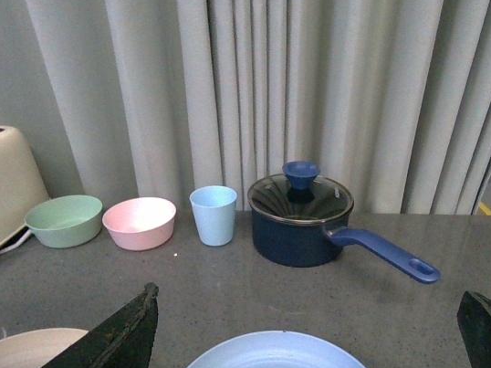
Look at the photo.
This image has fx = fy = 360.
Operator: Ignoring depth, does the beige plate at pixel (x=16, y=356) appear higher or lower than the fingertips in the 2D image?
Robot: lower
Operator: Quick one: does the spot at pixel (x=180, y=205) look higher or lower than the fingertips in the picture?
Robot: higher
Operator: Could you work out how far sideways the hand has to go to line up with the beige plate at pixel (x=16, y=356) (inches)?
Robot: left 11.4
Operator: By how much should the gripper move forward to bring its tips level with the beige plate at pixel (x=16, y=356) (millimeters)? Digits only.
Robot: 187
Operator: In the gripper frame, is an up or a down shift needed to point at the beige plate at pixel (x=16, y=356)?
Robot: down
